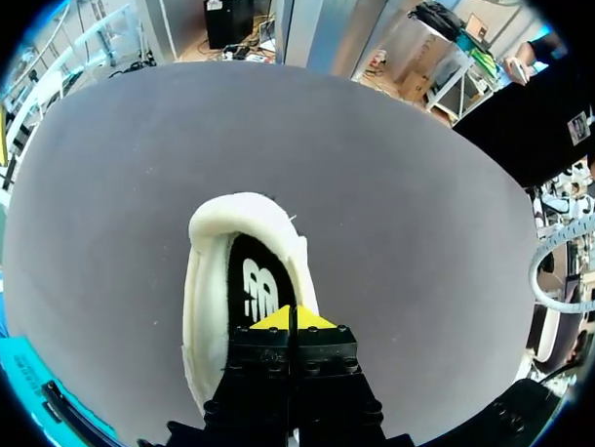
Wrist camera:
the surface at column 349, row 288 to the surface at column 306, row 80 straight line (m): 0.288
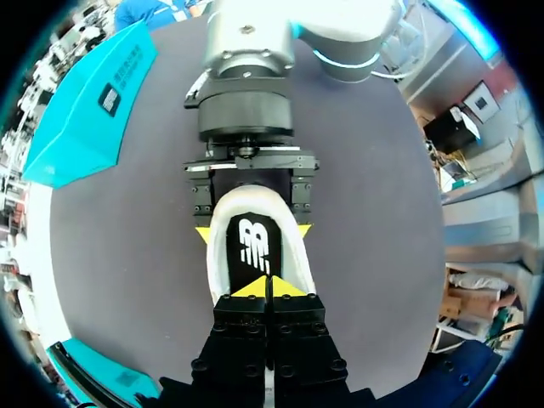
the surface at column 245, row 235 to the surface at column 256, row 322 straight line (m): 0.121
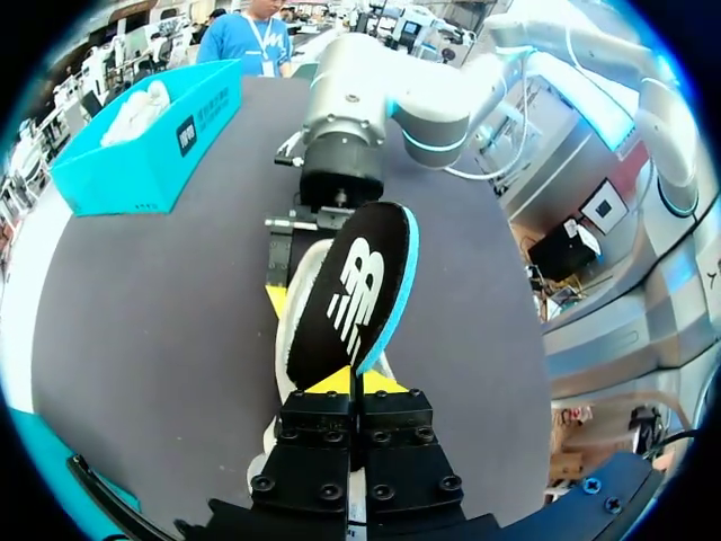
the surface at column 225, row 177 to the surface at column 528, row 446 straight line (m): 0.663
